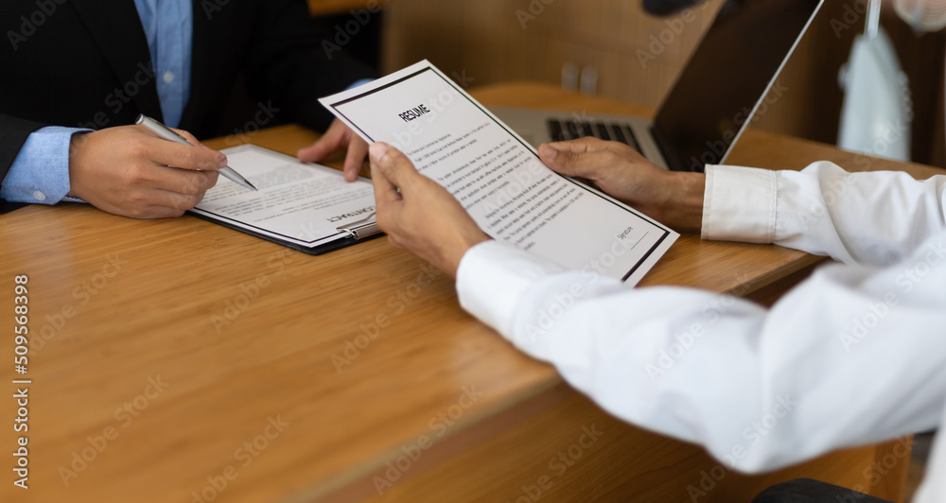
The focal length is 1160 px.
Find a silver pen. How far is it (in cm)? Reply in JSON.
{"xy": [182, 140], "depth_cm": 106.5}
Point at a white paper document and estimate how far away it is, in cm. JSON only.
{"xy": [501, 174], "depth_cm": 100.6}
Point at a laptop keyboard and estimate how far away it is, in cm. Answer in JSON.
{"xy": [591, 130], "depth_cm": 139.0}
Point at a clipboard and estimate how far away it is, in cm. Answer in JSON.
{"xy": [274, 234], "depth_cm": 103.0}
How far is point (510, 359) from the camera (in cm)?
86.2
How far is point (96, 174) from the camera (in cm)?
104.3
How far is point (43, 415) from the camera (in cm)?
78.5
